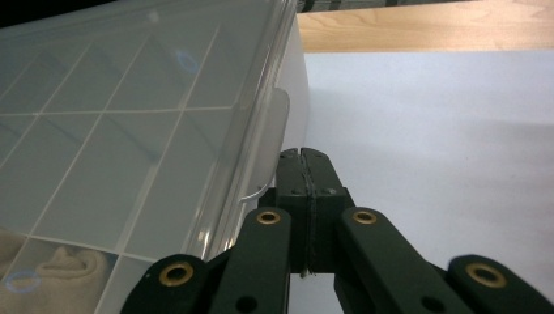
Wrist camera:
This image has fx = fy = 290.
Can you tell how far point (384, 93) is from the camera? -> 19.8 cm
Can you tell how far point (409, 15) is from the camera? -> 25.8 cm
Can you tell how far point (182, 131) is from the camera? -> 15.5 cm
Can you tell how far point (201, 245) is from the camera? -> 8.9 cm
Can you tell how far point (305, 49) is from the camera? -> 27.2 cm
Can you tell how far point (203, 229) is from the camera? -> 9.2 cm
